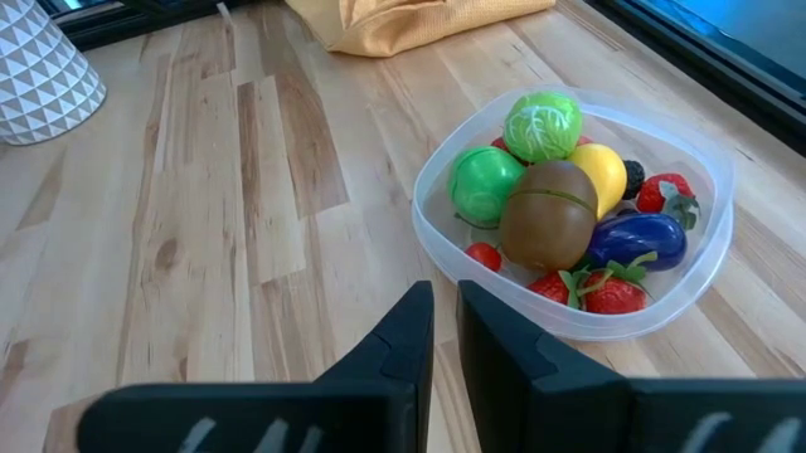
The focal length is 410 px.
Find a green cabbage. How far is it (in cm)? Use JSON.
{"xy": [542, 123], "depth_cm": 25.2}
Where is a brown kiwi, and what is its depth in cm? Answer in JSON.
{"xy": [547, 215], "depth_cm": 21.5}
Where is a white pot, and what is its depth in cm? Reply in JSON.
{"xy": [37, 76], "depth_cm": 42.2}
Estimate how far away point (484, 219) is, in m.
0.27
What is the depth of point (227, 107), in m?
0.45
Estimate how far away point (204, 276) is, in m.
0.31
